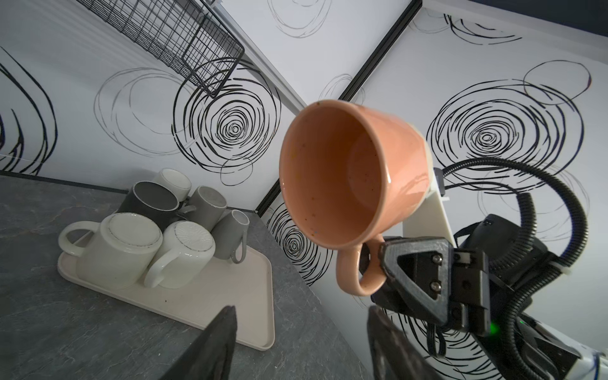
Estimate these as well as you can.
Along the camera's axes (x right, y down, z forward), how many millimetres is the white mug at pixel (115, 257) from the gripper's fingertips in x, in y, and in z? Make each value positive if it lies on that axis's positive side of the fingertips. (-263, 34, 205)
